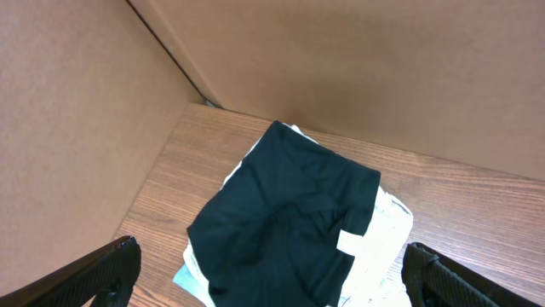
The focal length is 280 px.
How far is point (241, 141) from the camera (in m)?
0.573
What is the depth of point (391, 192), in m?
0.482
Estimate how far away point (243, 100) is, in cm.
53.7
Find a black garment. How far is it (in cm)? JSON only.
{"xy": [298, 195], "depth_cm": 39.1}
